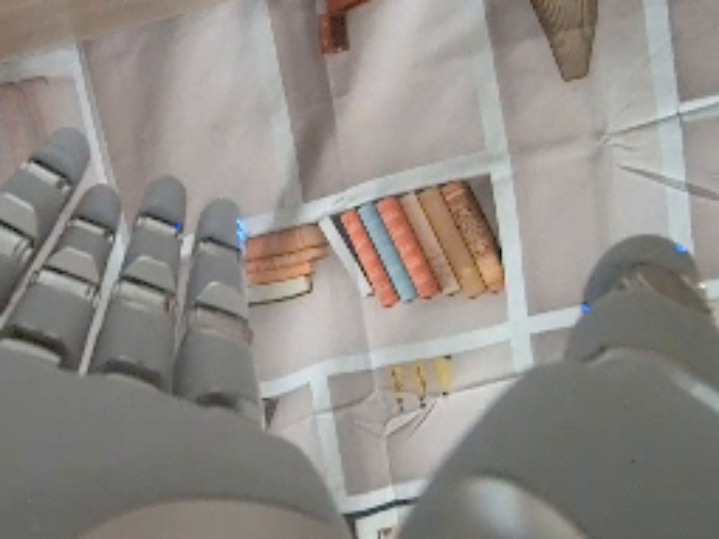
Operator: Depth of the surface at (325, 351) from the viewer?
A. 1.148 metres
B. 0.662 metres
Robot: B
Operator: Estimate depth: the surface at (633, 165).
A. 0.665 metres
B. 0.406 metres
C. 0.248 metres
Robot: A
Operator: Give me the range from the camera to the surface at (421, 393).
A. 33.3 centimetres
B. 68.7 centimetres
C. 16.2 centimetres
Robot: B
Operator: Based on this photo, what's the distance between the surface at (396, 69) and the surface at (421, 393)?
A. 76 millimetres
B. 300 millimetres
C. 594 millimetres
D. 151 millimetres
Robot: B
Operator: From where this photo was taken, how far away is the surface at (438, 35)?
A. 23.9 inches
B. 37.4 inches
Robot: A
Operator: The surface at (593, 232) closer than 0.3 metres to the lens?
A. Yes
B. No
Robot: B
